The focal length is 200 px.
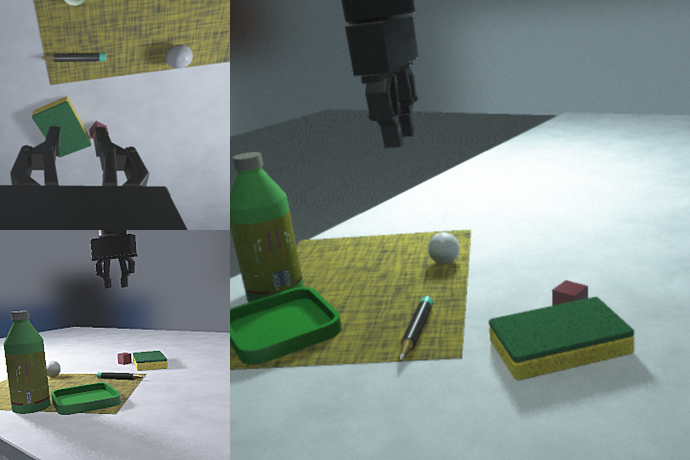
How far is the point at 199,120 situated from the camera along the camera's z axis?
465 mm

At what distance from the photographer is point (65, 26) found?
29.7cm

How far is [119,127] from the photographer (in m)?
0.43

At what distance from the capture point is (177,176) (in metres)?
0.55

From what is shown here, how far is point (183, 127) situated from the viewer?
1.531 feet

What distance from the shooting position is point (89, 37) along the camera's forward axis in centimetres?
31.6

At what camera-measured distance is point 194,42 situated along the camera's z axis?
0.36 m
